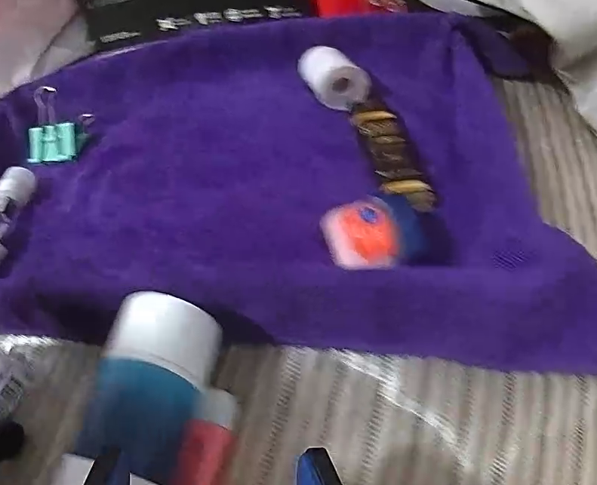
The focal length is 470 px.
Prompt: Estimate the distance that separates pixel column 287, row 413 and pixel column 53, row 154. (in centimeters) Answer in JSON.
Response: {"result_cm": 23.7}

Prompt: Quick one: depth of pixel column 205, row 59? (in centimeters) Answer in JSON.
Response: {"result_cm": 29.8}

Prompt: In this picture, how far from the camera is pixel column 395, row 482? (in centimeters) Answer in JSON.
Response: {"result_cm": 13.6}

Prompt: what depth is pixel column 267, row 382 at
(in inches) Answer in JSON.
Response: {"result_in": 6.5}

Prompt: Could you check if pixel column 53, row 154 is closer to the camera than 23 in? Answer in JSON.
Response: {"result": true}

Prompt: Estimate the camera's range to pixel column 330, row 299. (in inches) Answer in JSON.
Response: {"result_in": 5.9}

